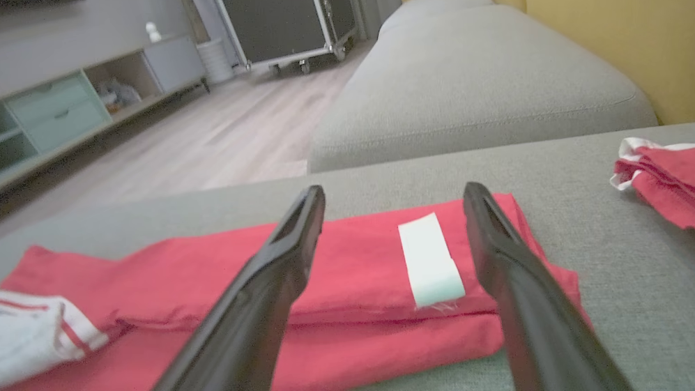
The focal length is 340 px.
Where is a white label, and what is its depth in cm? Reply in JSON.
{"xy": [428, 261], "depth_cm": 19.0}
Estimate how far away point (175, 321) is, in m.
0.198
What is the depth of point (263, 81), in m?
2.767
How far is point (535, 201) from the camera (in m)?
0.262
